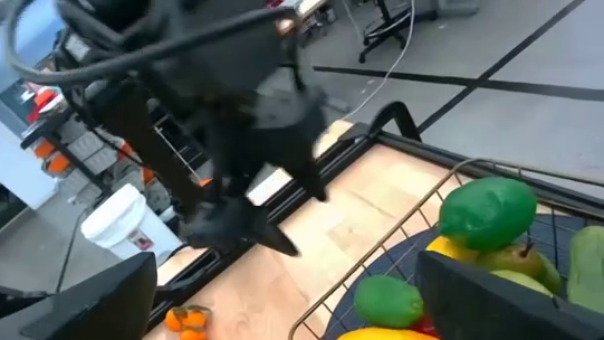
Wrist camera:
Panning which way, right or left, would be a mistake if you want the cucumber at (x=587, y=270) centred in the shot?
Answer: left
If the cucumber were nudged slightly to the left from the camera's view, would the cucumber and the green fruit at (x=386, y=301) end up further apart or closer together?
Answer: closer together
